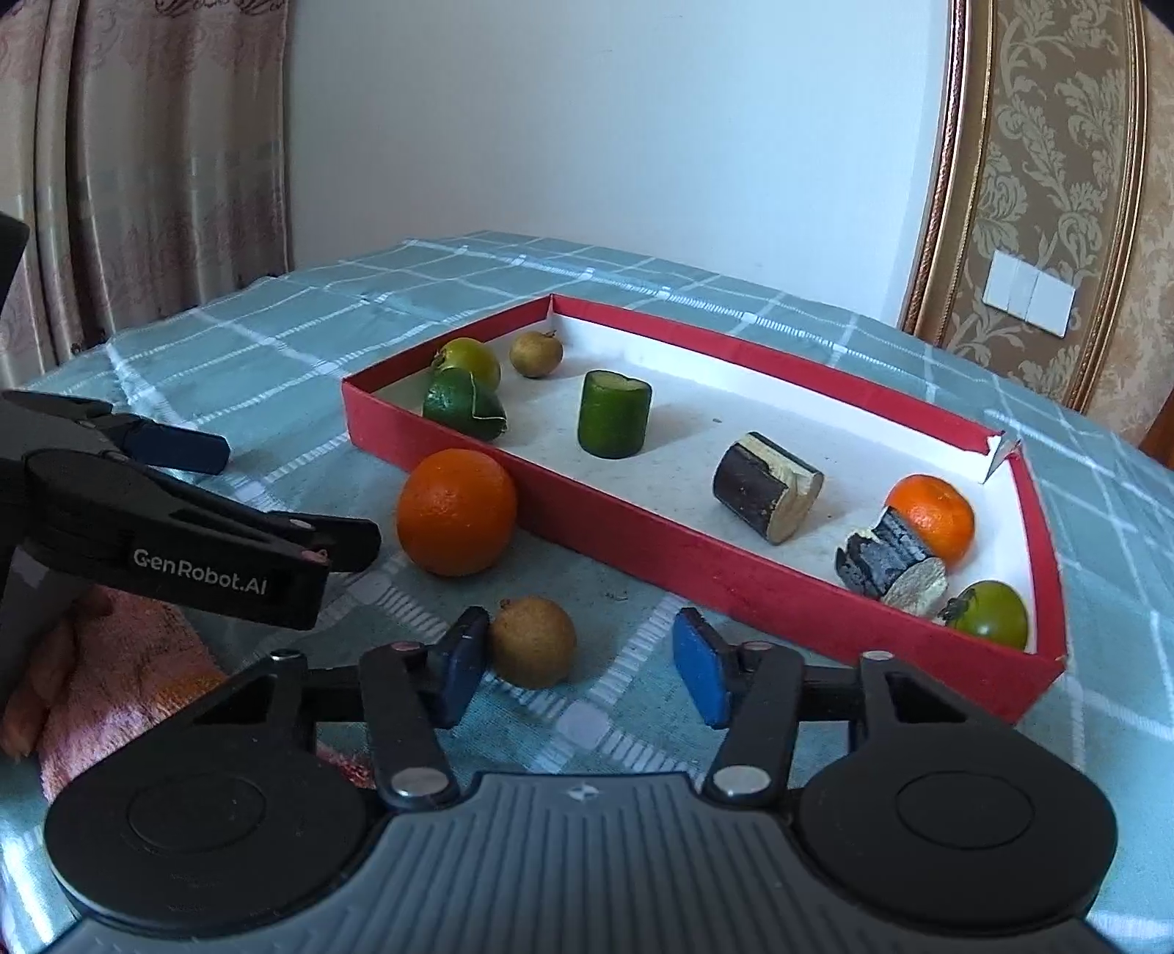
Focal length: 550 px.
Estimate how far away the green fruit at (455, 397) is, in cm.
25.5
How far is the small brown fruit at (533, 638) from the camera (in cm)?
15.4
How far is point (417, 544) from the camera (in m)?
0.173
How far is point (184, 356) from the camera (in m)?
0.335
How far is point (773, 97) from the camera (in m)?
0.655
